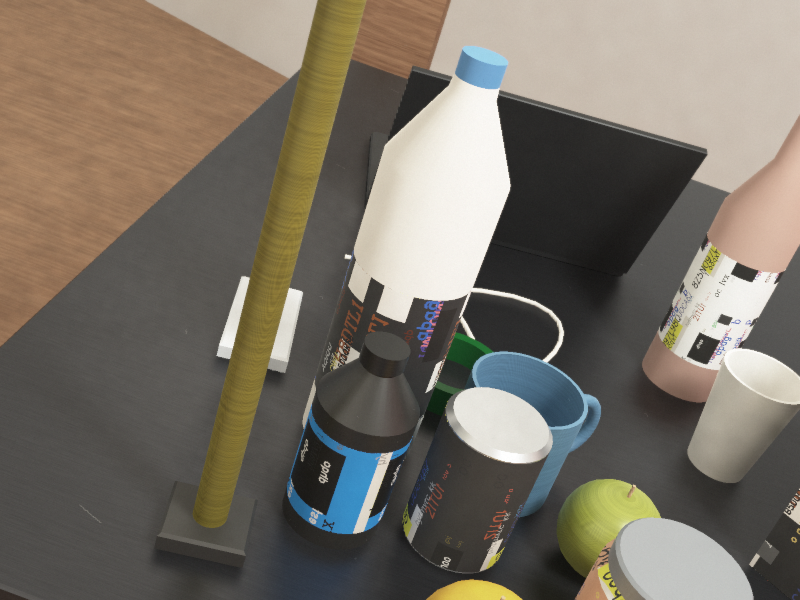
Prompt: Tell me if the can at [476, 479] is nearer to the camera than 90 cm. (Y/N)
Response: Y

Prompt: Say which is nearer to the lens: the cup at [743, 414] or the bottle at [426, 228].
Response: That's the bottle.

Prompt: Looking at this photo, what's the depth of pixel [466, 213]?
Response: About 63.4 cm.

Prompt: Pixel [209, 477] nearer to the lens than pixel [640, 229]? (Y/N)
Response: Y

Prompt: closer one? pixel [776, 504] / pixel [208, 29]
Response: The nearer one is pixel [776, 504].

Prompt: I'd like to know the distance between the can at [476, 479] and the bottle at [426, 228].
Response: Approximately 16.3 cm.

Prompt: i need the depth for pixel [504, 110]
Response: Close to 98.1 cm.

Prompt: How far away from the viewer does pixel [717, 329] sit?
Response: 91.7 cm or so.

